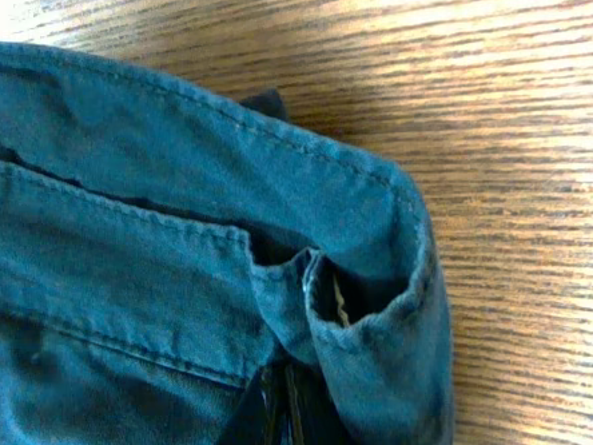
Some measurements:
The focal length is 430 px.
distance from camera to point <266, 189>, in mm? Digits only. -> 92
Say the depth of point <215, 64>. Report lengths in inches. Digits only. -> 3.8
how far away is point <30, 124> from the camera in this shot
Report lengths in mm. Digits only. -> 116
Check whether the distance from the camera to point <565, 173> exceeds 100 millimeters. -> Nope
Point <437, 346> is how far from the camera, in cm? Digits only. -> 7.6
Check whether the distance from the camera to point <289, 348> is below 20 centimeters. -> Yep
